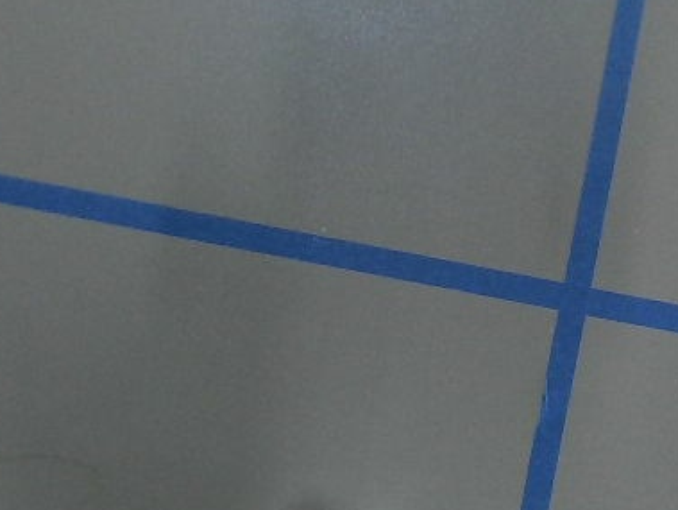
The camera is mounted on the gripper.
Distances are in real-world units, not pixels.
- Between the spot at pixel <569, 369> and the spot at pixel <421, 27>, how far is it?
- ~133 mm
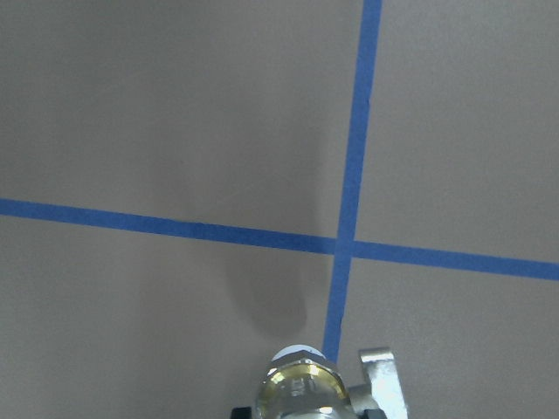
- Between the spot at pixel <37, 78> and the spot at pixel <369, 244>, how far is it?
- ~213 mm
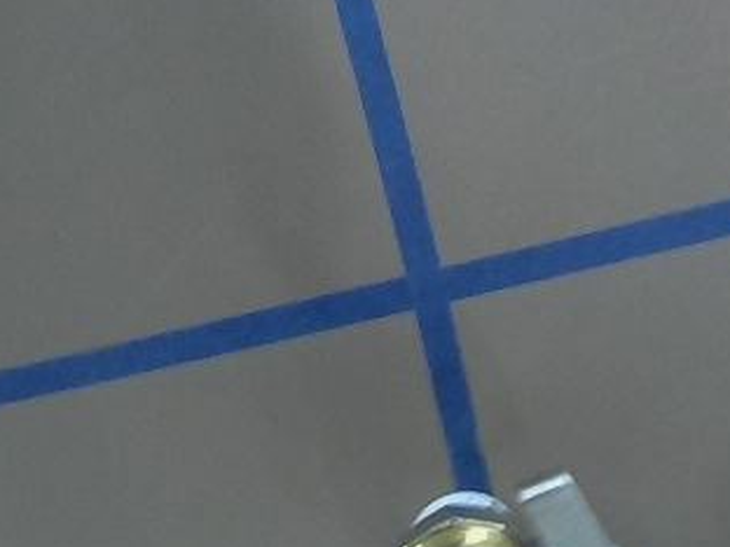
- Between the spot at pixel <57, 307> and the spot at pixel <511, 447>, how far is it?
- ~135 mm
